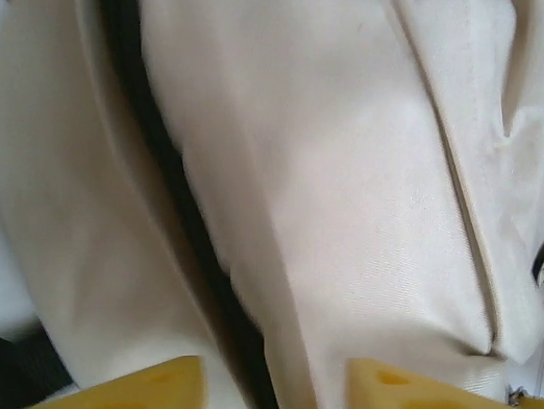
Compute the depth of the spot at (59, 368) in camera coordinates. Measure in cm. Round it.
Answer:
14 centimeters
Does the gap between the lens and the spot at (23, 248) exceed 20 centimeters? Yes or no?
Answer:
no
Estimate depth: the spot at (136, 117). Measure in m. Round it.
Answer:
0.10 meters
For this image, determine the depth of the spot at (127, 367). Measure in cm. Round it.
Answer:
10 centimeters
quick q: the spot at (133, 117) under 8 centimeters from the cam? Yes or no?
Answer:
no
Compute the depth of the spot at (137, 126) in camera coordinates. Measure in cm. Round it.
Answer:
10 centimeters
